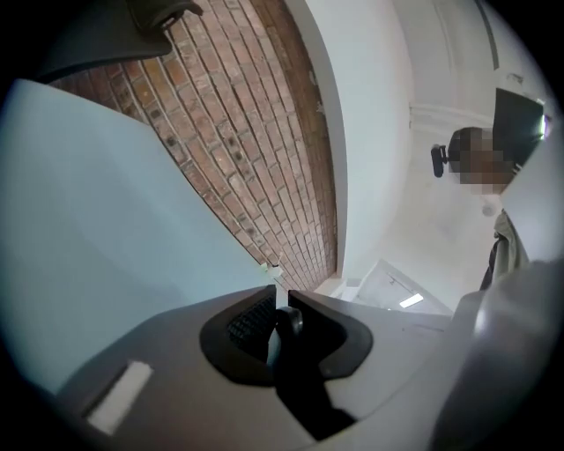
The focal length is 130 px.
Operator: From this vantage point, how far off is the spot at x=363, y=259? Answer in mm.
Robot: I'd estimate 1807 mm.
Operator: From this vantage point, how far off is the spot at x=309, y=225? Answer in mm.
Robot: I'd estimate 922 mm.
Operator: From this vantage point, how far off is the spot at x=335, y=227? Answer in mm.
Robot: I'd estimate 1146 mm.
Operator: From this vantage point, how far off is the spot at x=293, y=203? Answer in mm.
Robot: I'd estimate 743 mm.
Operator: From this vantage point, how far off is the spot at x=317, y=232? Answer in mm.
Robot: I'd estimate 1022 mm.
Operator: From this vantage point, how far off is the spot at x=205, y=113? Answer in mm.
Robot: I'd estimate 331 mm.
